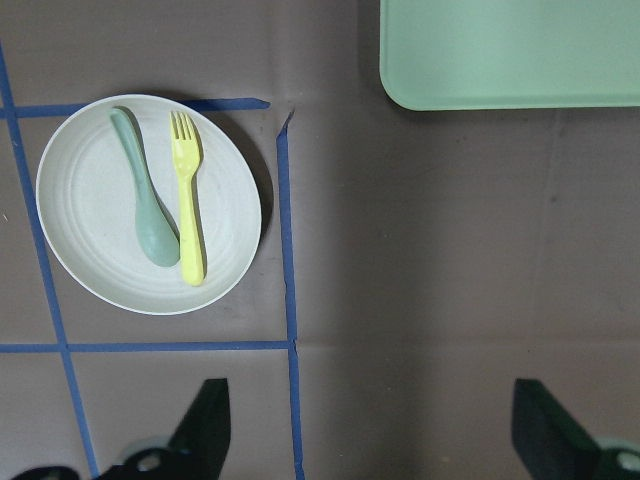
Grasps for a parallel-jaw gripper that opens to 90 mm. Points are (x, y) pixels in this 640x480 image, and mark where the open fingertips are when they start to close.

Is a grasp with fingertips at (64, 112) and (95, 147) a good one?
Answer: Yes

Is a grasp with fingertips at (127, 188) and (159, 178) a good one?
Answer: Yes

